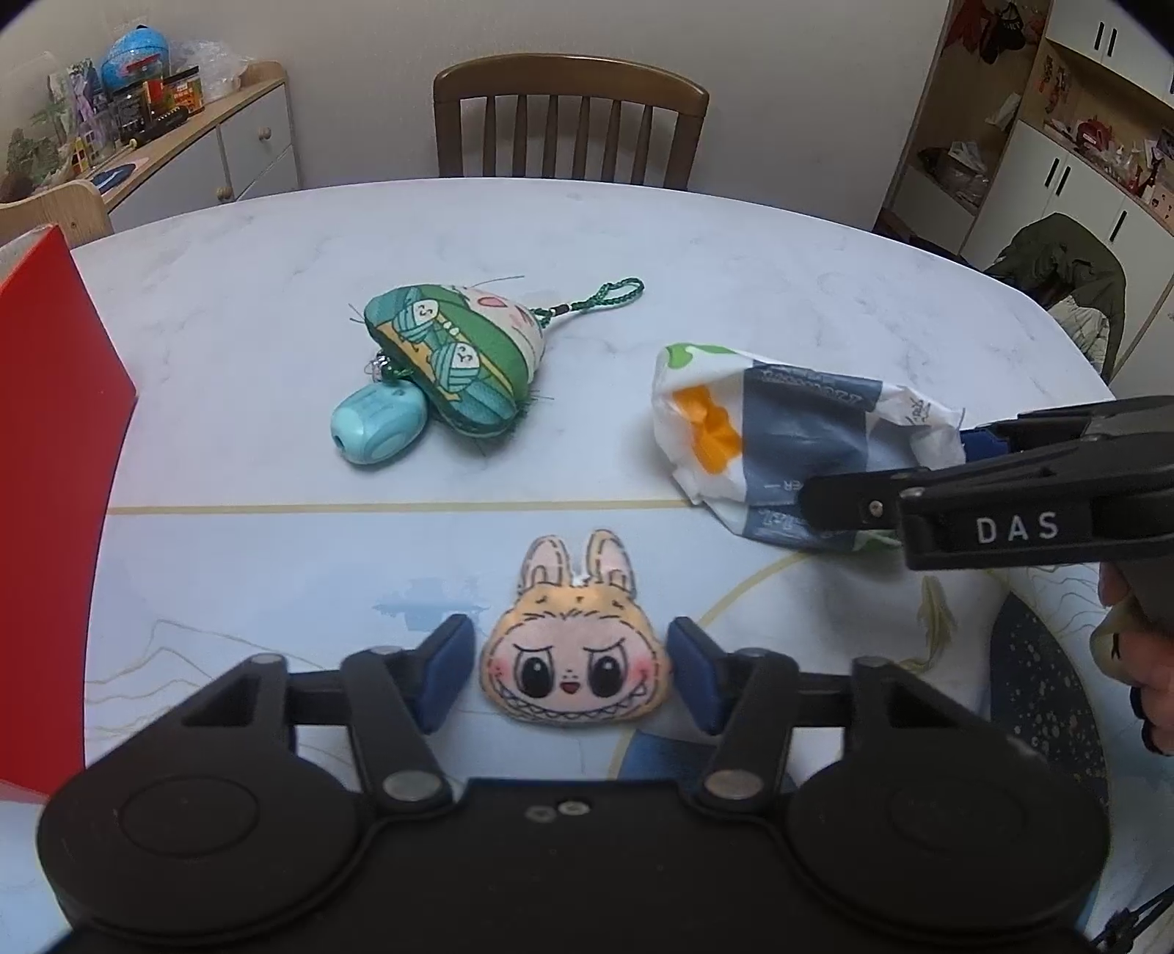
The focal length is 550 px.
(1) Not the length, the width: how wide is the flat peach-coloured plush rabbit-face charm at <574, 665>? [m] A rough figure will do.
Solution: 0.04 metres
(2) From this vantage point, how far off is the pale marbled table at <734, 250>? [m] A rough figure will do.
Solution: 0.33 metres
